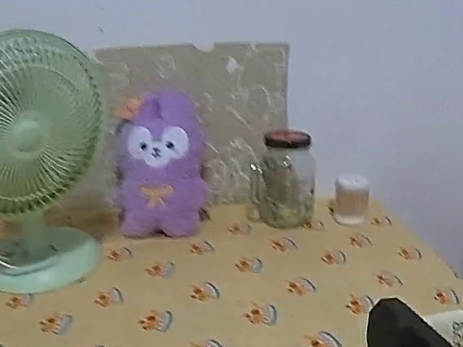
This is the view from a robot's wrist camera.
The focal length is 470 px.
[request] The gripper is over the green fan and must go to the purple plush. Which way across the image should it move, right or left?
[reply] right
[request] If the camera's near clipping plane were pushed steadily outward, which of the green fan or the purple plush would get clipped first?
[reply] the green fan
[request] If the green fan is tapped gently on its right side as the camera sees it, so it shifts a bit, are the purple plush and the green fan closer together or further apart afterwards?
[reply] further apart
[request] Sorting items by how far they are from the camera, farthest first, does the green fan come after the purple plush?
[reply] yes
